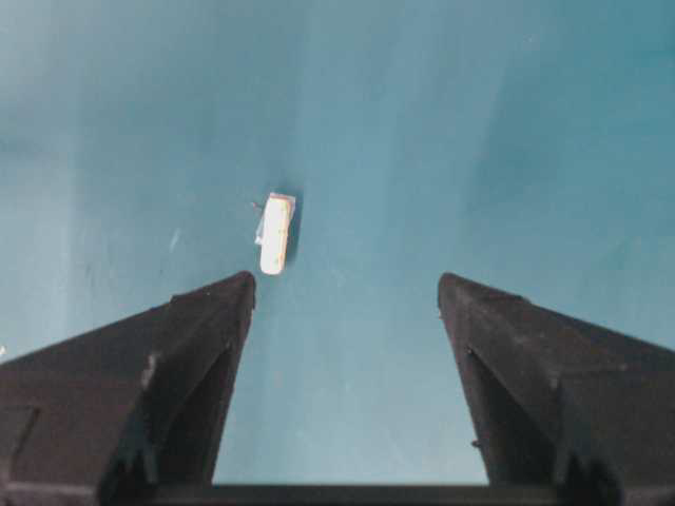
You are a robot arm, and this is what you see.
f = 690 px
what is distance of pixel (x=444, y=390) to the camera
a) 39.4 centimetres b) 23.4 centimetres
=> b
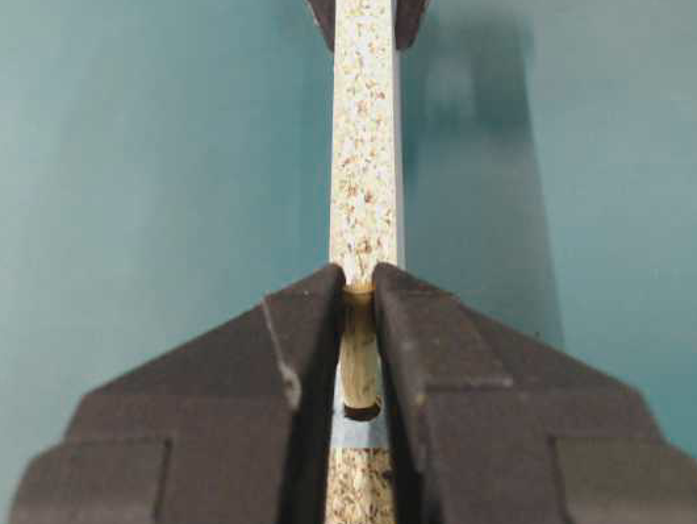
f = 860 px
what is distance of the short tan rod @ (x=358, y=358) to the camera
a) 16.3 centimetres b) 27.6 centimetres c) 5.7 centimetres d) 9.6 centimetres
=> a
